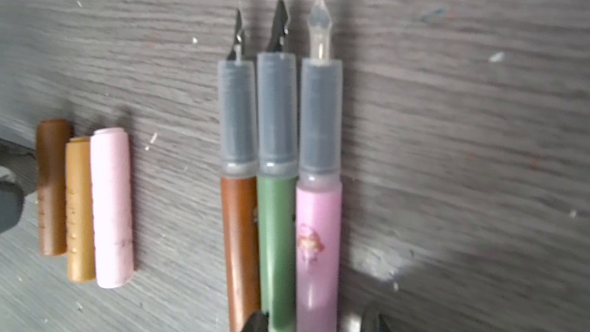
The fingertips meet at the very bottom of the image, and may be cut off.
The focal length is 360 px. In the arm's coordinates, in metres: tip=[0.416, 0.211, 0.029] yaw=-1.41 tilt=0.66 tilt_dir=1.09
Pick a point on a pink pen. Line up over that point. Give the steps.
Pink pen: at (318, 244)
Going straight down, the gripper lands at: (316, 327)
Gap right in the picture ≈ 0.002 m
Gap up in the picture ≈ 0.022 m
Picture right, in the arm's axes = (cos(yaw), sin(yaw)) = (cos(-1.41), sin(-1.41)) = (0.160, -0.987)
Picture up, in the arm's axes = (-sin(yaw), cos(yaw)) = (0.987, 0.160)
Move = gap right * picture right + gap up * picture up = 0.002 * (0.160, -0.987) + 0.022 * (0.987, 0.160) = (0.022, 0.002) m
Target = tip + move = (0.416, 0.211) + (0.022, 0.002) = (0.438, 0.213) m
Length of the move = sqrt(0.022^2 + 0.002^2) = 0.022 m
Lined up before the move (within 0.02 m)? 0.022 >= 0.02, so no
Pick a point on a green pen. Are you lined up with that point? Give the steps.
Green pen: at (278, 244)
Going straight down, the gripper lands at: (316, 327)
Gap right in the picture ≈ -0.010 m
Gap up in the picture ≈ 0.020 m
Picture right, in the arm's axes = (cos(yaw), sin(yaw)) = (cos(-1.41), sin(-1.41)) = (0.160, -0.987)
Picture up, in the arm's axes = (-sin(yaw), cos(yaw)) = (0.987, 0.160)
Move = gap right * picture right + gap up * picture up = -0.010 * (0.160, -0.987) + 0.020 * (0.987, 0.160) = (0.018, 0.013) m
Target = tip + move = (0.416, 0.211) + (0.018, 0.013) = (0.434, 0.224) m
Length of the move = sqrt(0.018^2 + 0.013^2) = 0.022 m
Lined up (within 0.02 m)? 0.022 >= 0.02, so no
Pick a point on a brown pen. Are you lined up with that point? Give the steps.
Brown pen: at (241, 244)
Going straight down, the gripper lands at: (316, 327)
Gap right in the picture ≈ -0.022 m
Gap up in the picture ≈ 0.018 m
Picture right, in the arm's axes = (cos(yaw), sin(yaw)) = (cos(-1.41), sin(-1.41)) = (0.160, -0.987)
Picture up, in the arm's axes = (-sin(yaw), cos(yaw)) = (0.987, 0.160)
Move = gap right * picture right + gap up * picture up = -0.022 * (0.160, -0.987) + 0.018 * (0.987, 0.160) = (0.014, 0.025) m
Target = tip + move = (0.416, 0.211) + (0.014, 0.025) = (0.430, 0.236) m
Length of the move = sqrt(0.014^2 + 0.025^2) = 0.029 m
Lined up (within 0.02 m)? 0.029 >= 0.02, so no
